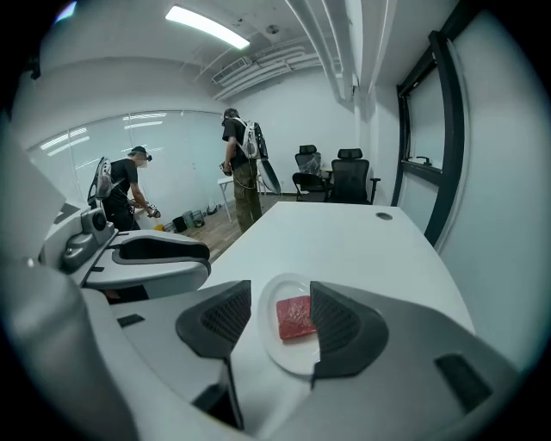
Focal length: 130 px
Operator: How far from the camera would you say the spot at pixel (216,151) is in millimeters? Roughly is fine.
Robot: 2885 millimetres
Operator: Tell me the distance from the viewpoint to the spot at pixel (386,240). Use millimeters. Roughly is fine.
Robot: 311 millimetres
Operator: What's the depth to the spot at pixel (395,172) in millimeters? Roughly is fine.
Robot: 1166 millimetres
